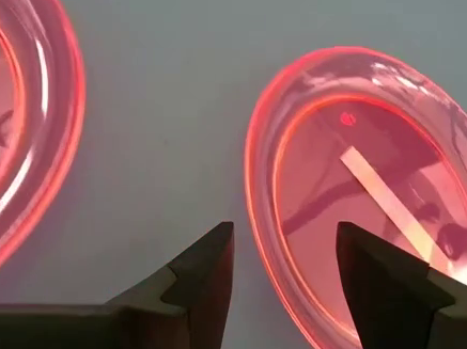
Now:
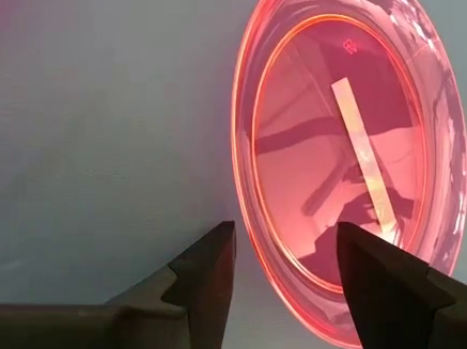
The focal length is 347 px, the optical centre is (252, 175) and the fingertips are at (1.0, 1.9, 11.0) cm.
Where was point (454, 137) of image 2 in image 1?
out of view
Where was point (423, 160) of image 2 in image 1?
[462, 193]
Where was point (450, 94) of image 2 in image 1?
[465, 126]
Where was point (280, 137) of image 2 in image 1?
[304, 213]
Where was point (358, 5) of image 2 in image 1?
[336, 86]
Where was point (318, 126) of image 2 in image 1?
[336, 192]
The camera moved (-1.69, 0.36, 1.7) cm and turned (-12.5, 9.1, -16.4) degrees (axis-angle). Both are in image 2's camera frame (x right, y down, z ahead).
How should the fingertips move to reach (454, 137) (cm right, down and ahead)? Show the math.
Same point in image 1: out of view, so can't triangulate
Depth ≈ 20.1 cm
Right of the camera ≈ 11.9 cm
Down from the camera ≈ -2.2 cm
Offset = (right, down, depth) - fingertips = (11.9, -2.2, 20.1) - (1.0, 1.9, 11.0) = (10.9, -4.1, 9.1) cm
Would the fingertips close on that exact spot? no
